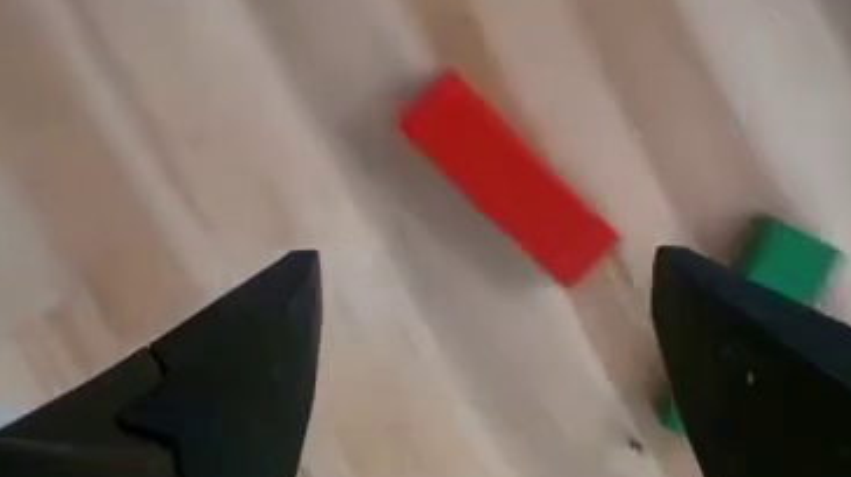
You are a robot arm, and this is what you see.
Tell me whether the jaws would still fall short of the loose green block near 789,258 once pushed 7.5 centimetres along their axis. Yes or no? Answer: yes
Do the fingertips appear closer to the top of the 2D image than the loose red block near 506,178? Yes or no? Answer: No.
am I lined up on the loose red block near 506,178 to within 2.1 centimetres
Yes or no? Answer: no
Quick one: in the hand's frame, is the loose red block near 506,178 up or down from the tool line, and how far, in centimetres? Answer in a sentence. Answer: The gripper's vertical error to the loose red block near 506,178, expressed in its own frame, is 3 centimetres down.
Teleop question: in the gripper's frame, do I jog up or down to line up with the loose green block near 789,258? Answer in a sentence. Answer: In the tool frame, the vertical direction toward the loose green block near 789,258 is down.
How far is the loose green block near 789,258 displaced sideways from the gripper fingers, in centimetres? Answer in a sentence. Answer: The lateral offset of the loose green block near 789,258 from the gripper fingertips is 11 centimetres to the right.
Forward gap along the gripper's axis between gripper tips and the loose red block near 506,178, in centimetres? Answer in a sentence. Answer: The fingertips would come level with the loose red block near 506,178 after a forward move of 12 centimetres.
